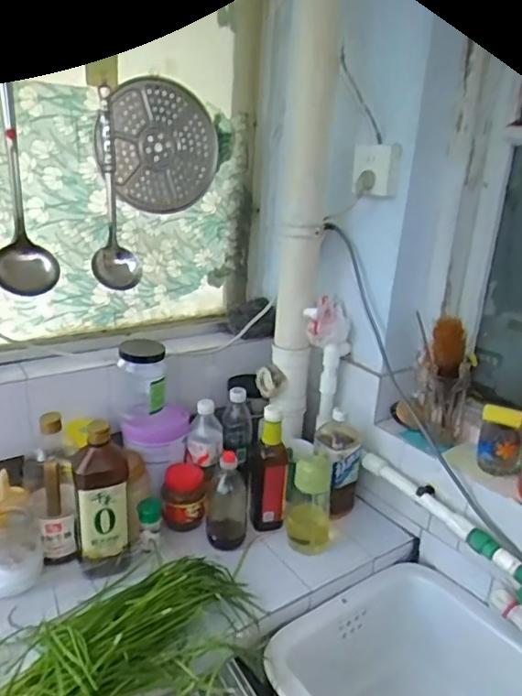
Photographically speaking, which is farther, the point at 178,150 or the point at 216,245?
the point at 216,245

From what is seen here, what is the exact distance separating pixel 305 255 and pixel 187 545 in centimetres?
59.7

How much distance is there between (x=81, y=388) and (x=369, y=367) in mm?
559

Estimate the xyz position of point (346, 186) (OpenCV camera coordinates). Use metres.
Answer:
(0.162, -0.306, 1.055)

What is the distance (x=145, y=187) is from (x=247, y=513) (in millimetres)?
659

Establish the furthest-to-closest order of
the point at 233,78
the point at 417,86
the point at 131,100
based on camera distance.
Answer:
the point at 233,78, the point at 131,100, the point at 417,86

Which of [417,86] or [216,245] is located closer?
[417,86]

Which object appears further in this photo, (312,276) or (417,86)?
(312,276)

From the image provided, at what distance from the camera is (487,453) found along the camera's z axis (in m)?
0.942

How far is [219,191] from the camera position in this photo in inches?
48.20

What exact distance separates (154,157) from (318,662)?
1043 mm

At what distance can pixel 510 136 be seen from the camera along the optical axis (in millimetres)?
1000

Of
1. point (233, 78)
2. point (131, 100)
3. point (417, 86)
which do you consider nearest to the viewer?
point (417, 86)

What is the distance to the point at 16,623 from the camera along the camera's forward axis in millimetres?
822

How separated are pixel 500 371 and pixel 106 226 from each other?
0.825m

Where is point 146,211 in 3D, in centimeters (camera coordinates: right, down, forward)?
(-23.0, -27.6, 112.3)

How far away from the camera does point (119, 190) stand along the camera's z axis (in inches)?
42.15

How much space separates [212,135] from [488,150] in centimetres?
53.4

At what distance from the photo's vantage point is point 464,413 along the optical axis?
106.1 centimetres

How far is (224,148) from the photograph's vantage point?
47.52 inches

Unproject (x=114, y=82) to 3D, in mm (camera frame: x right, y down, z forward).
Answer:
(-266, -483, 1015)

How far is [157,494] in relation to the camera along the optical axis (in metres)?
1.055

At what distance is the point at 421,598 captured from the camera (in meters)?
1.004
